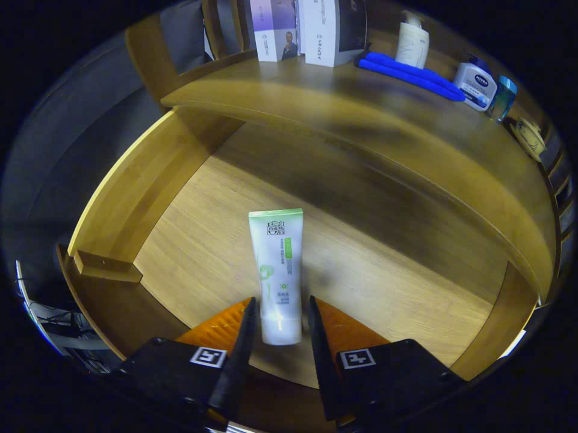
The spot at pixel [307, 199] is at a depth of 8 inches.
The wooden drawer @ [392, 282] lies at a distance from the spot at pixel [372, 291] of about 1 inch.
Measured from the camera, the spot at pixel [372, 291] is 7 inches away.
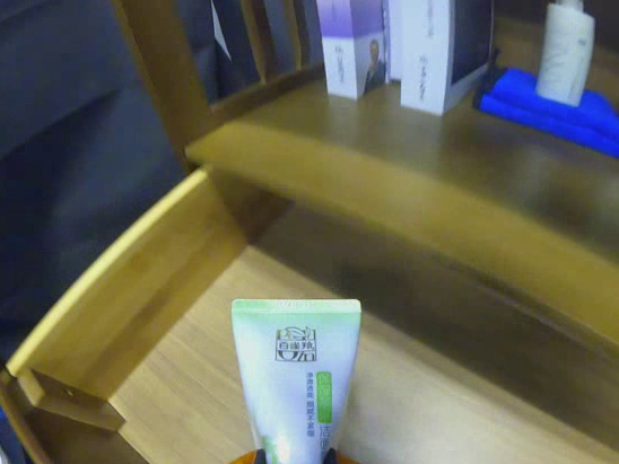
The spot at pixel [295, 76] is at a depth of 12 inches.
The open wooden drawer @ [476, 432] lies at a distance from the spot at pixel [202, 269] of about 10 inches.
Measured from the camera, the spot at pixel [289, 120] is 11 inches away.
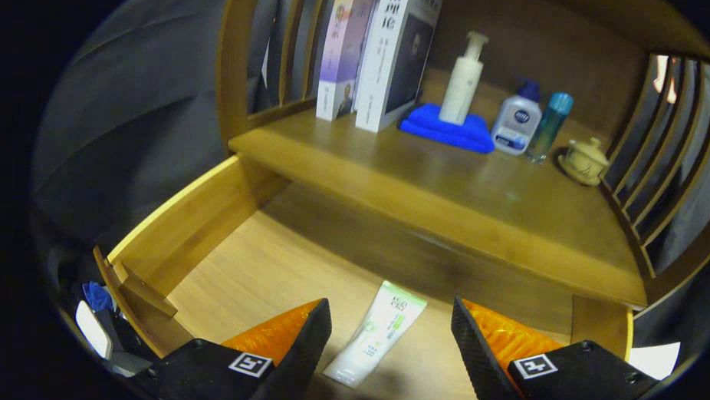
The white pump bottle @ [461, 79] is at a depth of 12 inches.
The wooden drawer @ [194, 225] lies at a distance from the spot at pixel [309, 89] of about 11 inches.
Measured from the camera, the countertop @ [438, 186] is 9 inches away.
